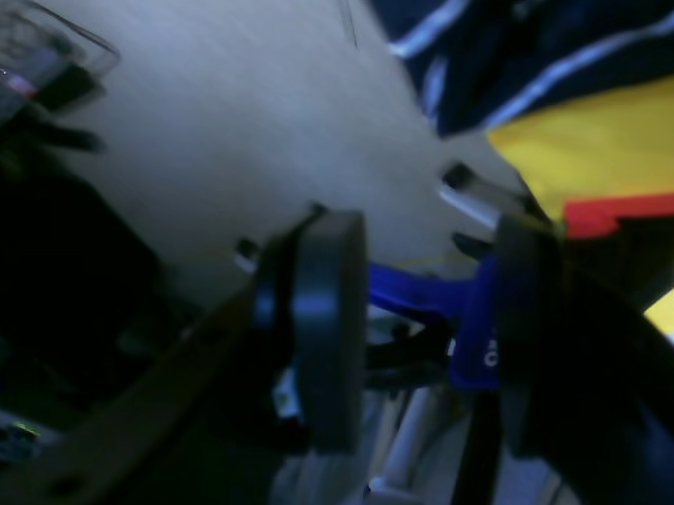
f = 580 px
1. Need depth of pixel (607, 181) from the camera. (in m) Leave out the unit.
0.190
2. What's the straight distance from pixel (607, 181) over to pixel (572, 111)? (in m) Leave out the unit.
0.032
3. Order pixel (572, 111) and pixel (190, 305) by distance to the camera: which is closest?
pixel (572, 111)
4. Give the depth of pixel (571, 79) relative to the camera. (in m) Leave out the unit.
0.161
